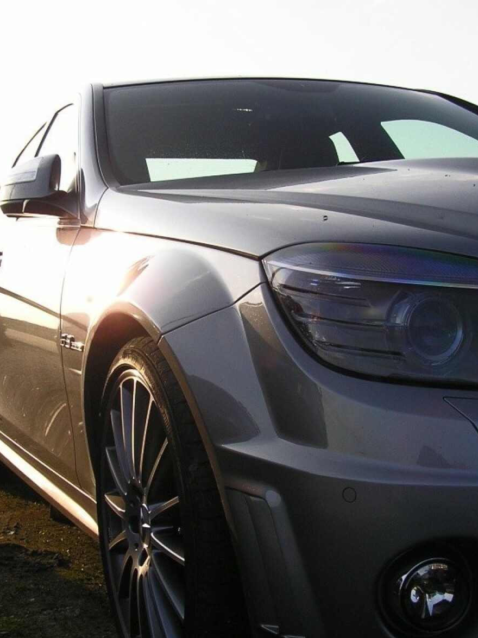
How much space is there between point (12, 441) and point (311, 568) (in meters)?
2.23

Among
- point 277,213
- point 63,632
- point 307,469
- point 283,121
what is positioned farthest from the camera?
point 283,121

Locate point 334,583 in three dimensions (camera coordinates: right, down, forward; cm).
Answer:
(15, 42, 154)

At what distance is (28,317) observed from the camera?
299 cm

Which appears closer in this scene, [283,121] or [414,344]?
[414,344]

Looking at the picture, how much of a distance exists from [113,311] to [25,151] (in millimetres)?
2214

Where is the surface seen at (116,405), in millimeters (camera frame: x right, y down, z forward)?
(-282, 200, 2246)

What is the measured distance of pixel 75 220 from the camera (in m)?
2.69

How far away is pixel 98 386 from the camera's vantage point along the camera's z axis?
2.44 m

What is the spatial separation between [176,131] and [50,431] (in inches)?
38.4

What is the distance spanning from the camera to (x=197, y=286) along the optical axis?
6.14 ft

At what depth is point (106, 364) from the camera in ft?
7.76

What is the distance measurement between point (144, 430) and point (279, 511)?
0.56 m

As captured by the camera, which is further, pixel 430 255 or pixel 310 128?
pixel 310 128

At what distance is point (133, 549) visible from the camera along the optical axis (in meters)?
2.20

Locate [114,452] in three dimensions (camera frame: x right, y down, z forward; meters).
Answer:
(-0.30, 0.32, 2.32)

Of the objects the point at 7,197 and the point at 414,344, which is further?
the point at 7,197

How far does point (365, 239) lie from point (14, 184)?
56.4 inches

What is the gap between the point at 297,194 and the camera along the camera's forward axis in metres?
2.08

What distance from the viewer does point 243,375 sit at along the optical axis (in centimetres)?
169

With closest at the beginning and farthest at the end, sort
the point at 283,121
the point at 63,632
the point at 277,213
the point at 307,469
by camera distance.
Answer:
1. the point at 307,469
2. the point at 277,213
3. the point at 63,632
4. the point at 283,121

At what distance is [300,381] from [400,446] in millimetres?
201

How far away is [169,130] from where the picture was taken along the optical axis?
2.95 m
